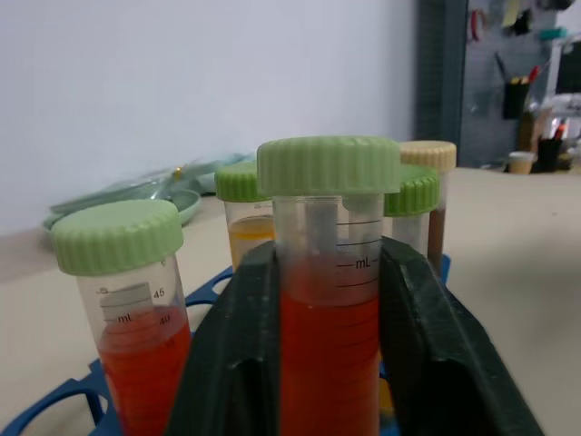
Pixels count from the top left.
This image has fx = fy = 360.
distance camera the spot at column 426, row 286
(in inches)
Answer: 2.8 in
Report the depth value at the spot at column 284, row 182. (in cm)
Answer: 7.8 cm
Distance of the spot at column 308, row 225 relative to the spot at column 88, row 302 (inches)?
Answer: 3.1 in
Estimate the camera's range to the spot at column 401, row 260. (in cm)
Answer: 8.0 cm
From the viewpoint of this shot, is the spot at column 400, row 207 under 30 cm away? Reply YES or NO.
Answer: YES
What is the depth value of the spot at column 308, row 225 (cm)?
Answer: 8.1 cm
